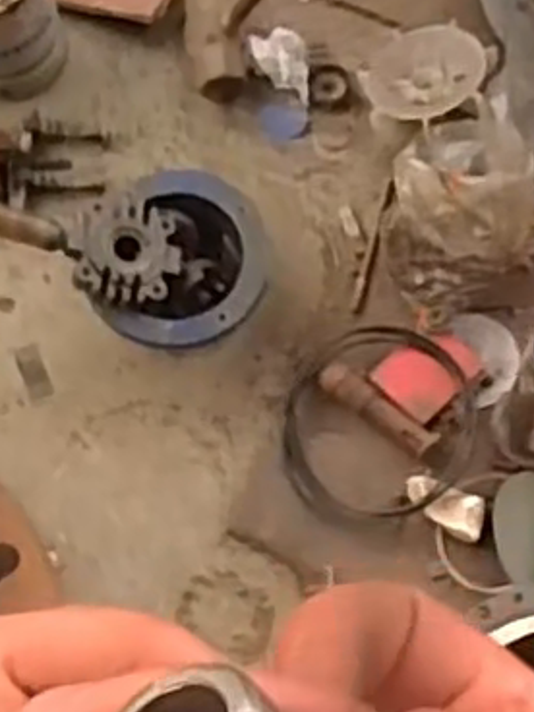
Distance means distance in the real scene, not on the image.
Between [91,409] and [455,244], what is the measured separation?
1.777ft

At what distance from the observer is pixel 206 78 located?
1.795m

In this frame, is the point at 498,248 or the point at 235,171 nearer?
the point at 498,248

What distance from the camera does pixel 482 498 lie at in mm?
1520

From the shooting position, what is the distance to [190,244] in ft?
5.462

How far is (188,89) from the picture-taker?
5.974 feet

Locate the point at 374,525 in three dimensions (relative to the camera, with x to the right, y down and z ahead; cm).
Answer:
(14.1, 22.2, 156.3)

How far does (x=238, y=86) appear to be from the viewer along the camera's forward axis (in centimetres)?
181.3

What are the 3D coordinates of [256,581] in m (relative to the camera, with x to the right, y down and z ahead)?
(-0.014, 0.299, 1.571)

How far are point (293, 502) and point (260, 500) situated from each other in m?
0.046

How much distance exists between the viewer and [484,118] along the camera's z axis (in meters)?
1.708

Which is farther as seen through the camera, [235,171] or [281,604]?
[235,171]

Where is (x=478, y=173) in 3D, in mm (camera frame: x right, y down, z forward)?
(283, -242, 1646)

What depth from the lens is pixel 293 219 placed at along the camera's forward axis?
176.0cm

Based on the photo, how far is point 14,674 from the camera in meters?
0.222

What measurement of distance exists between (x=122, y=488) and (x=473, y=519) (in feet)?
1.552

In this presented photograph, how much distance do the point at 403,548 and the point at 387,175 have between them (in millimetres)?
556

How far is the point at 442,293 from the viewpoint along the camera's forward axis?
64.00 inches

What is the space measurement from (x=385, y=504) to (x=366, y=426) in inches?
4.45

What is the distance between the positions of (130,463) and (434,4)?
0.845 metres
